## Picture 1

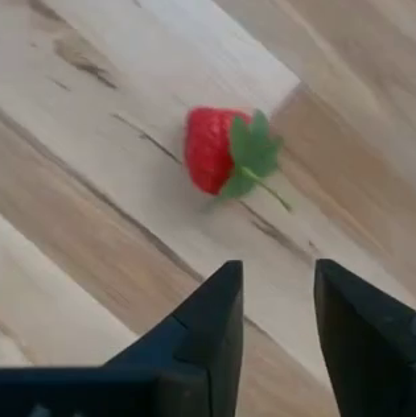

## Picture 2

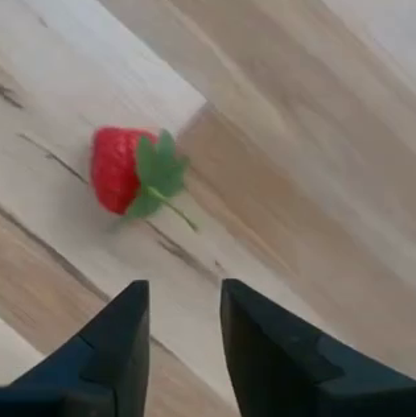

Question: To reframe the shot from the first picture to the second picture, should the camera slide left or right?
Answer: right

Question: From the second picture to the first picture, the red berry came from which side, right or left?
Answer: left

